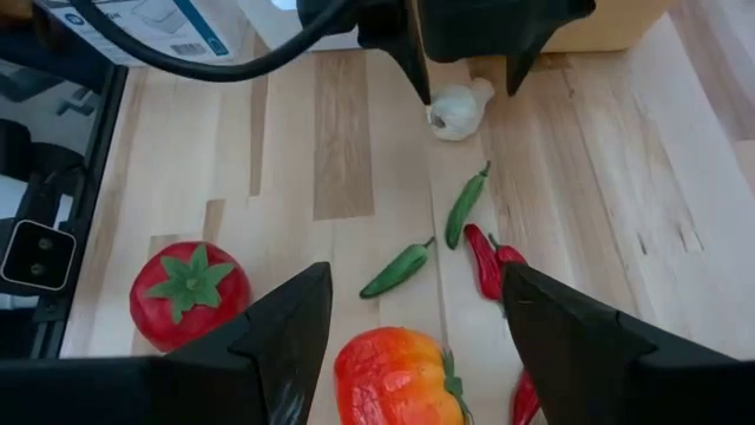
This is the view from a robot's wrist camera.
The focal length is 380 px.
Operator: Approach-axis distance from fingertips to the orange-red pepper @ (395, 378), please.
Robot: 45mm
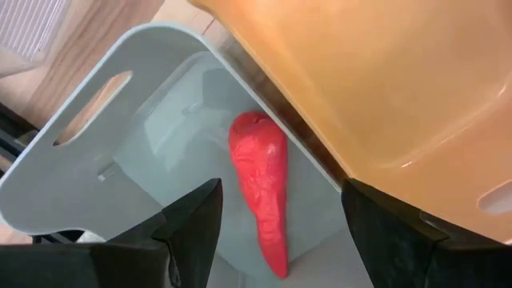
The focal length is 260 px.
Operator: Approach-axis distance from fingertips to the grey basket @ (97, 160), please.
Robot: 68mm
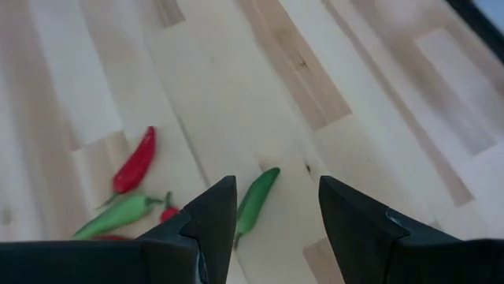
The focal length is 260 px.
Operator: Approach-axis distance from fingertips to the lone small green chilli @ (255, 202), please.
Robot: 60mm
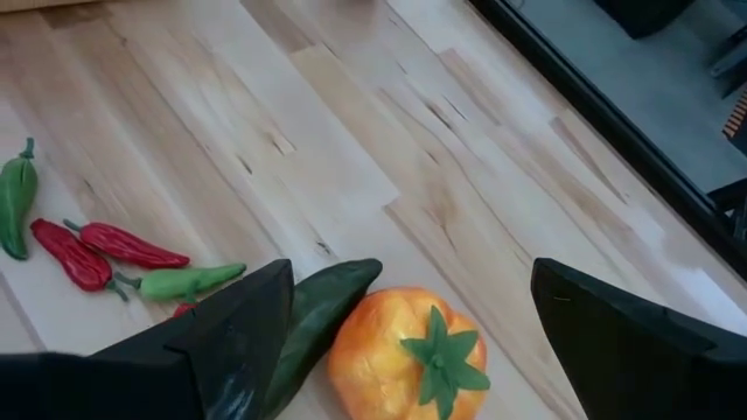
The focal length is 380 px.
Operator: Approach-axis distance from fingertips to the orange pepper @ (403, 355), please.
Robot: 43mm
